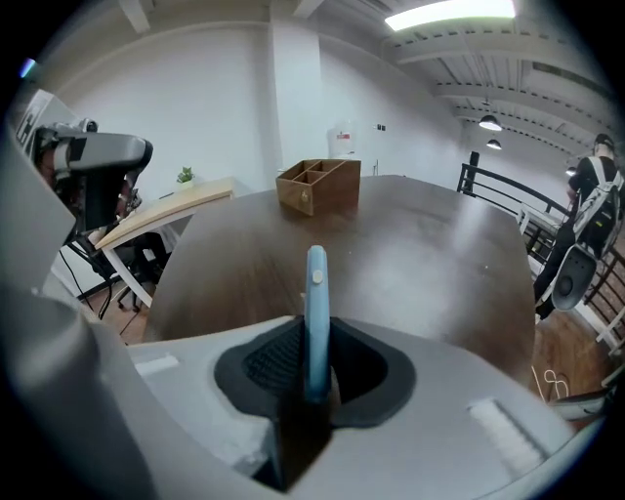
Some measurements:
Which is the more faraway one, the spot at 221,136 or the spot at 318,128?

the spot at 318,128

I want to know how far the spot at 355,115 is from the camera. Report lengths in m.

1.58 metres

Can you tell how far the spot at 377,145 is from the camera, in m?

1.95 metres

